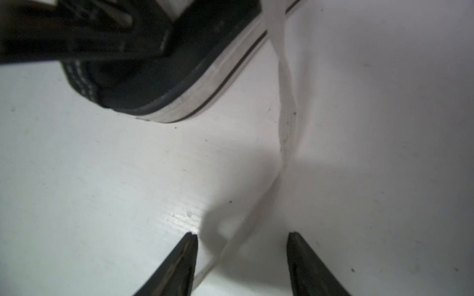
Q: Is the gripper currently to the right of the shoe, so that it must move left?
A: yes
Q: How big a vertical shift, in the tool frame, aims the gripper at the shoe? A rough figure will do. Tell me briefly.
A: Approximately 7 cm up.
